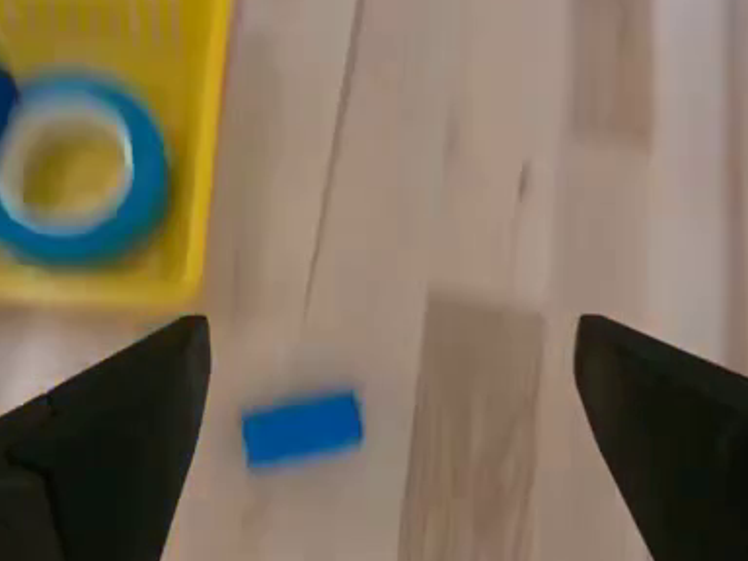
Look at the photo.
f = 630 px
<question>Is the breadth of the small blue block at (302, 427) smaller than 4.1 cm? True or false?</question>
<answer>true</answer>
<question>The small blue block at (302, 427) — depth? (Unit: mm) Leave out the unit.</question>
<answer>194</answer>
